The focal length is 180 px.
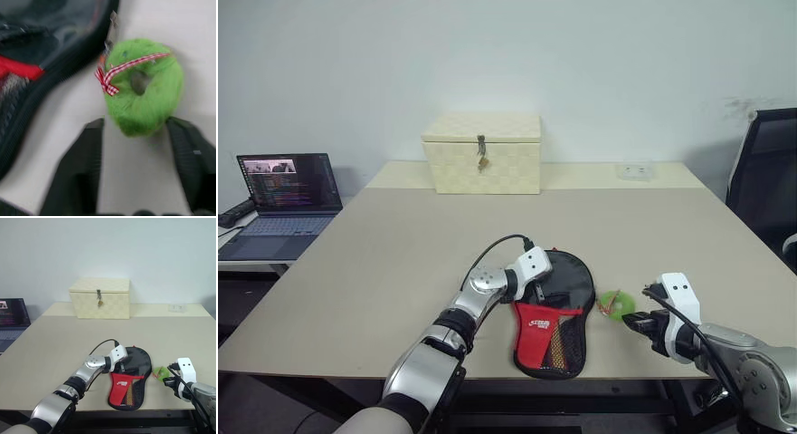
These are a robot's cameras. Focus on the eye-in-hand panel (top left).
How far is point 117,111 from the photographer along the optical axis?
0.105 m

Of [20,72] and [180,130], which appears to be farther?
[20,72]

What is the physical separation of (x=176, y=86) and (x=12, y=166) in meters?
0.139

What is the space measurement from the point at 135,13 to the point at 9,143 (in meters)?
0.145

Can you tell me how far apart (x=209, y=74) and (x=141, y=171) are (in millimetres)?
76

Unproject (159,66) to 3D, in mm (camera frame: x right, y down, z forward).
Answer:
(32, -26, 108)

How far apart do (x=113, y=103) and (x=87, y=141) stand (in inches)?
1.43

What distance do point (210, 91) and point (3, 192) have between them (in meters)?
0.175

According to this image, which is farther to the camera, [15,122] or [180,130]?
[15,122]

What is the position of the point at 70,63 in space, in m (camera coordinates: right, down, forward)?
(-0.029, -0.035, 0.142)

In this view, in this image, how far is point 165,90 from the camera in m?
0.100

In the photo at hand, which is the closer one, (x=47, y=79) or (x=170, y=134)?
(x=170, y=134)

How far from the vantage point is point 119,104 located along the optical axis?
0.105 metres

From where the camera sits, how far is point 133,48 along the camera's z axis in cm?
11.2

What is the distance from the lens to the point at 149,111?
0.098 metres

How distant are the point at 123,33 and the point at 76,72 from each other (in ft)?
0.162

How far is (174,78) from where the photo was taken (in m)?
0.103

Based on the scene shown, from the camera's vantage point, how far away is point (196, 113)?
0.347 ft

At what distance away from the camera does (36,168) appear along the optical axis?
0.140m

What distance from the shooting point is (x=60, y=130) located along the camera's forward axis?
0.141 meters

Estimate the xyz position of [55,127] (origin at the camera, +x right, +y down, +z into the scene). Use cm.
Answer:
(-4.2, 1.6, 14.4)
